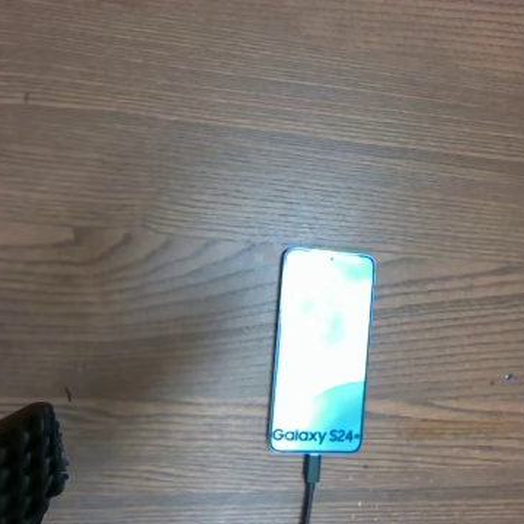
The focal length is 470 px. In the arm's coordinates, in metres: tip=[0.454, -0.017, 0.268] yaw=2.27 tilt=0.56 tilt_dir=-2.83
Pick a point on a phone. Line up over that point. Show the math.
Phone: pixel (328, 277)
Where the gripper would land: (205, 326)
Error right in the image ≈ 0.093 m
Error up in the image ≈ 0.039 m
Image right, in the arm's axes = (cos(yaw), sin(yaw)) = (cos(2.27), sin(2.27)) = (-0.644, 0.765)
Image up, in the arm's axes = (-sin(yaw), cos(yaw)) = (-0.765, -0.644)
Move = error right * image right + error up * image up = 0.093 * (-0.644, 0.765) + 0.039 * (-0.765, -0.644) = (-0.090, 0.046) m
Goal = tip + move = (0.454, -0.017) + (-0.090, 0.046) = (0.364, 0.029) m
Length of the move = sqrt((-0.090)^2 + 0.046^2) = 0.101 m
Lined up before moving (within 0.02 m)? 0.101 >= 0.02, so no
